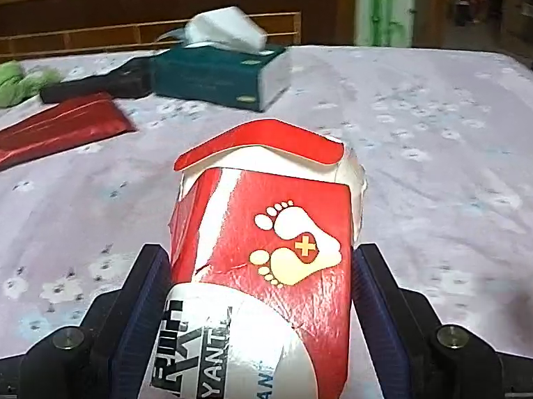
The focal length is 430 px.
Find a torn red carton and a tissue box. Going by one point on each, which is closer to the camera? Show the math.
Torn red carton: pixel (265, 225), depth ≈ 11.1 cm
Tissue box: pixel (211, 74), depth ≈ 46.7 cm
Depths: 11.1 < 46.7
Closer to the camera: torn red carton
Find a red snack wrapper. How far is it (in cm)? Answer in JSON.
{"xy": [79, 121], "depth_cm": 42.2}
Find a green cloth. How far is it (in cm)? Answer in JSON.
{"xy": [2, 86], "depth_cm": 48.5}
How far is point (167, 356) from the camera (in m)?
0.09
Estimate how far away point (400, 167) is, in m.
0.36
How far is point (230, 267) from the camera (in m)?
0.10
